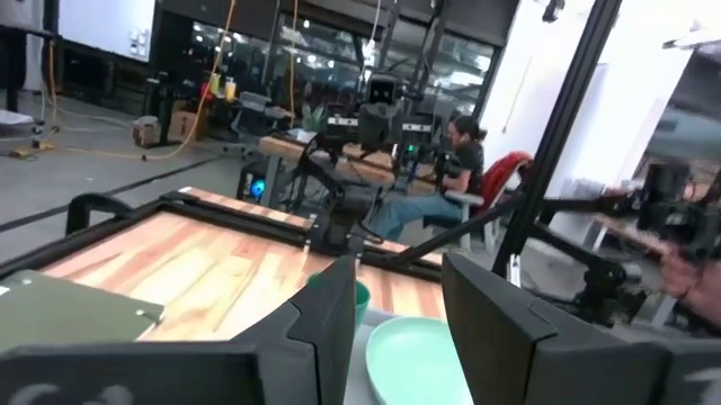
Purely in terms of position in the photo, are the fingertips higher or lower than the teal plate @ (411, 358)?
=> higher
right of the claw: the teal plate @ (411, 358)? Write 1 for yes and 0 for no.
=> 1
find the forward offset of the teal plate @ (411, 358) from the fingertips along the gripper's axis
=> ~12.1in
